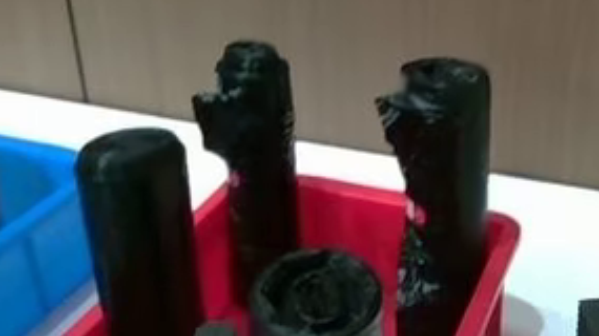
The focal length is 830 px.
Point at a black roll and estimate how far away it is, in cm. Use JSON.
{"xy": [129, 171], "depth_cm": 32.9}
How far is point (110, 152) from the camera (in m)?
0.33
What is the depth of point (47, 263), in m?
0.48
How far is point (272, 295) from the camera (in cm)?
25.6
